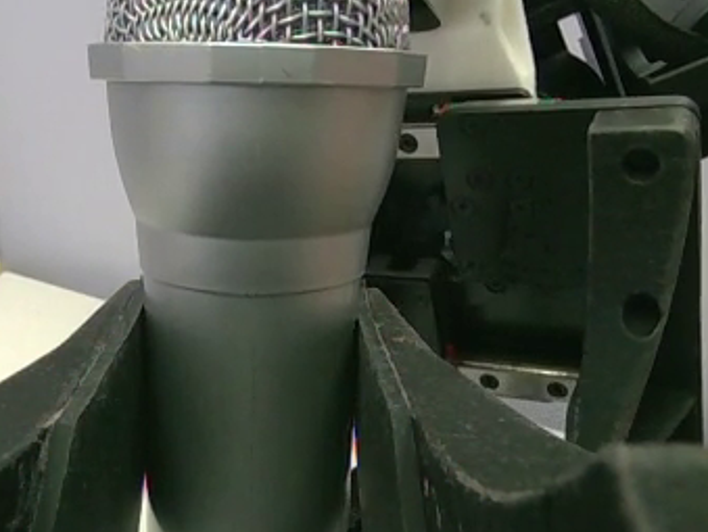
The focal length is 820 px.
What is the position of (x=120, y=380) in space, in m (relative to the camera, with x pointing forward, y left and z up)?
(0.110, 0.032, -0.016)

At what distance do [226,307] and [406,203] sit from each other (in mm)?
119

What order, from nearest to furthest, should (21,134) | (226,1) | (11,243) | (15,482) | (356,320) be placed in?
(15,482) < (226,1) < (356,320) < (21,134) < (11,243)

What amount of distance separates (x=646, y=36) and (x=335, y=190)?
5.64 inches

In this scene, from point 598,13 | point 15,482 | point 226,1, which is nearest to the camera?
point 15,482

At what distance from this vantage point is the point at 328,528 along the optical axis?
0.135 m

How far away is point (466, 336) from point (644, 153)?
3.12 inches

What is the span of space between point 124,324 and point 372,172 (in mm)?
44

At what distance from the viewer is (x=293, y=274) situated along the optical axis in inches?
4.67

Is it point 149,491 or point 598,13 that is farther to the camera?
point 598,13

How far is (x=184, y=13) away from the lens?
10.9 centimetres

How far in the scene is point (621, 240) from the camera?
17.6 centimetres

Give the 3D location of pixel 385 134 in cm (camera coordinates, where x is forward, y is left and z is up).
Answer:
(12.1, -0.5, 2.0)

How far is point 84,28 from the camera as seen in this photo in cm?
76.0

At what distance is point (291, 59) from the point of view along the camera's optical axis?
0.342 feet

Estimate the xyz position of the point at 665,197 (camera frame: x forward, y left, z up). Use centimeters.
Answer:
(17.0, -6.3, 1.4)

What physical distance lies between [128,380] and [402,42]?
0.066 meters

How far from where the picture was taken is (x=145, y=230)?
121 millimetres

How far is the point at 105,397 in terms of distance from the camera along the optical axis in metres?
0.102

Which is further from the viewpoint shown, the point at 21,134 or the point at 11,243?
the point at 11,243

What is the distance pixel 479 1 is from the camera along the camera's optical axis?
189 millimetres

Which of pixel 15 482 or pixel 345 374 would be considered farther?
pixel 345 374
